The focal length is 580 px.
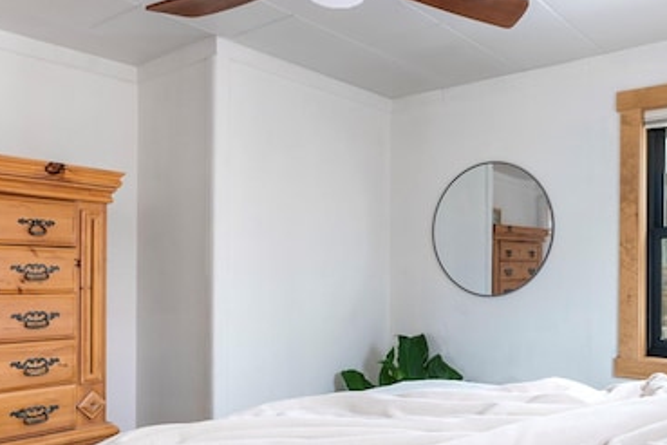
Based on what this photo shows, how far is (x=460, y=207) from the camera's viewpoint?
11.8 ft

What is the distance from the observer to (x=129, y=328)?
3.35 meters

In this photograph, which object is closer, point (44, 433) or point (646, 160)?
point (44, 433)

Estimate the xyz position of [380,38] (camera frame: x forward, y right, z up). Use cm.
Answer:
(302, 25, 92)

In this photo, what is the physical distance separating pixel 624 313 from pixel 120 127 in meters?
2.92

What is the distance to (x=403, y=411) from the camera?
1.78m

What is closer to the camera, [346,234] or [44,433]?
[44,433]

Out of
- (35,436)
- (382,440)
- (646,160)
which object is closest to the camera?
(382,440)

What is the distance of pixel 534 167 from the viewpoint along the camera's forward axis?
3282mm

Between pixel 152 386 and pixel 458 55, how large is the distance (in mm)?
2471

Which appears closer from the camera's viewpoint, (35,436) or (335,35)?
(35,436)

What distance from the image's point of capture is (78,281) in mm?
2582

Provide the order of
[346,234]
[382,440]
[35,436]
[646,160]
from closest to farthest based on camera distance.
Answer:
1. [382,440]
2. [35,436]
3. [646,160]
4. [346,234]

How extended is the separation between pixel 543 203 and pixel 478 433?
2091 millimetres

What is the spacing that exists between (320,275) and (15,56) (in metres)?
1.91

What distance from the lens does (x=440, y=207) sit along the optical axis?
3703 mm

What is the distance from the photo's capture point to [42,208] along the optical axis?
2506 mm

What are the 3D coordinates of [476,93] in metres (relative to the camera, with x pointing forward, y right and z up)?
(3.58, 0.89, 0.79)

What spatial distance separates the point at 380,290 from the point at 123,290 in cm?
160

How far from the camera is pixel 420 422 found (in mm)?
1596

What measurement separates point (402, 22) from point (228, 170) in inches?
44.6

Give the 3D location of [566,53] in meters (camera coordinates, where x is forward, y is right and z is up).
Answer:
(3.06, 1.25, 0.90)

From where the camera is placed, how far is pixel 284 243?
11.0 feet
